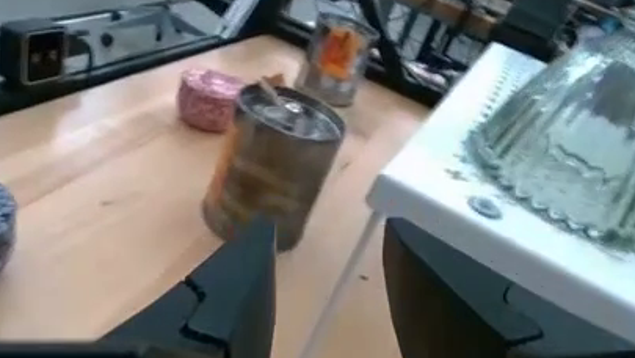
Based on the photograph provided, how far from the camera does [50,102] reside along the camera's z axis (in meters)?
0.41

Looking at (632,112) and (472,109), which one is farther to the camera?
(472,109)

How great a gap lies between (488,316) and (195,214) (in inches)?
11.96

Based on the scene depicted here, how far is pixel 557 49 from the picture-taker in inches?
25.16

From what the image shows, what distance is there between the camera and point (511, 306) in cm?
7.0

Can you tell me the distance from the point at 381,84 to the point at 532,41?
0.674 feet

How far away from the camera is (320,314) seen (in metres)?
0.31

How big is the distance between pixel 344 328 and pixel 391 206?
18.5cm

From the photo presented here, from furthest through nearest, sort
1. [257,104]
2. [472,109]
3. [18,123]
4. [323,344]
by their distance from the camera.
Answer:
[18,123] → [257,104] → [323,344] → [472,109]

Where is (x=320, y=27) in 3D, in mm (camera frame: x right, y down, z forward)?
(3, -172, 570)

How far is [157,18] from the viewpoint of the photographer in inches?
119.12

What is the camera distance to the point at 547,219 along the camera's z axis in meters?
0.16

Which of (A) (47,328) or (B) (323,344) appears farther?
(B) (323,344)

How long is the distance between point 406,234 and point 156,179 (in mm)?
303

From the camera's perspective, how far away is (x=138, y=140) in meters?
0.40

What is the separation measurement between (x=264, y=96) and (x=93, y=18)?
2.81 meters

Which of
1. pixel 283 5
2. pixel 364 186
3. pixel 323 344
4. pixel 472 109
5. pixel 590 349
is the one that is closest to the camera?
pixel 590 349

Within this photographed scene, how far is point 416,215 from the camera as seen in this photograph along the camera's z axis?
14.6cm

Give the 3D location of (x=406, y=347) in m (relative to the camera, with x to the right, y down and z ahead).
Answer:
(0.016, 0.030, 0.093)

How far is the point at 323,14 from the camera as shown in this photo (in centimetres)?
58.2

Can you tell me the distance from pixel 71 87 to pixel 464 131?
0.37m

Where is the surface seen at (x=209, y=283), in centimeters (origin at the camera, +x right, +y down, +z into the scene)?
(-1.6, 1.5, 7.3)

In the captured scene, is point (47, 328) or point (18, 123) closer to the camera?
point (47, 328)
